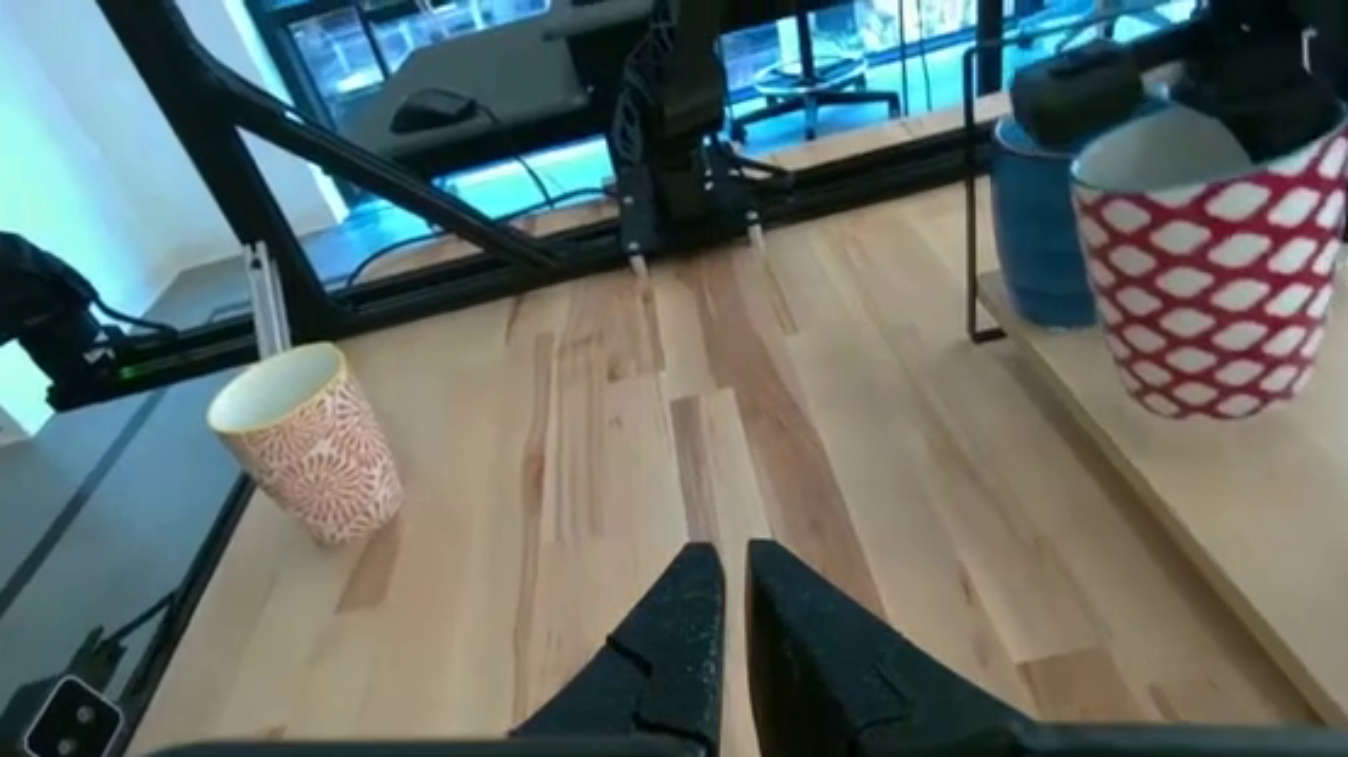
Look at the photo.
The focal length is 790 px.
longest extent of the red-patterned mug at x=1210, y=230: 0.116 metres
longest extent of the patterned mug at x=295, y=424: 0.124 metres
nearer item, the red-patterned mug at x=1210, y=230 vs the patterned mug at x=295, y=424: the red-patterned mug
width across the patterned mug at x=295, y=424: 0.076 metres
